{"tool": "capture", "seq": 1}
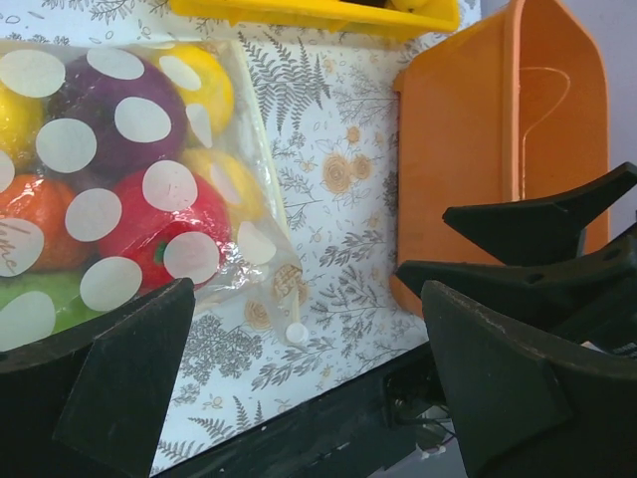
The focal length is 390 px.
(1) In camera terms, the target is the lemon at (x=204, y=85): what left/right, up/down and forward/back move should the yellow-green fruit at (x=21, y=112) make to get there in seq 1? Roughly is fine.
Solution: Right 7 centimeters, up 4 centimeters and forward 8 centimeters
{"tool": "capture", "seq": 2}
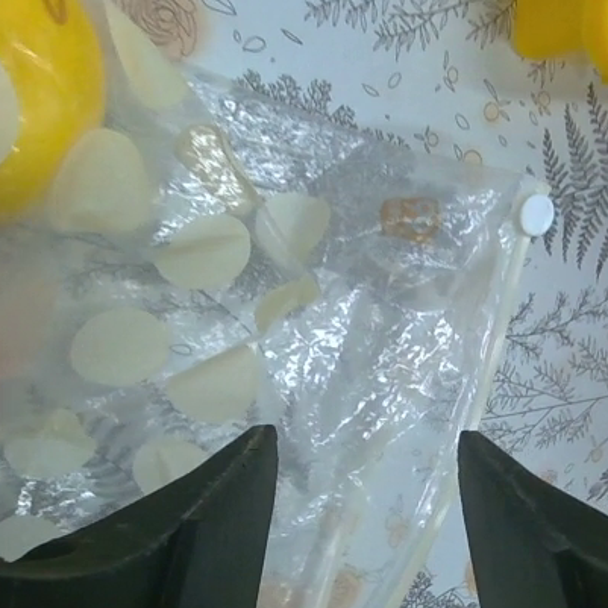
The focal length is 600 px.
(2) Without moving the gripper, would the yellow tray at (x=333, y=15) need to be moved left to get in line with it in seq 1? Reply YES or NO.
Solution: YES
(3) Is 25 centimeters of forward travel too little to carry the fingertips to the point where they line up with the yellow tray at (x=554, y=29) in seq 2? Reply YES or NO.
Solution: NO
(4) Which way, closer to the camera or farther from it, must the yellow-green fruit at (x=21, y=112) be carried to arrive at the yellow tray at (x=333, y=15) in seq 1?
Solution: Farther
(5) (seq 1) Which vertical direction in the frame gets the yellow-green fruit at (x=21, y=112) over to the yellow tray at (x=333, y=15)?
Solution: Up
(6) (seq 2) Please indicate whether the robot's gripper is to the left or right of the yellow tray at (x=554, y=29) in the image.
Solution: Left
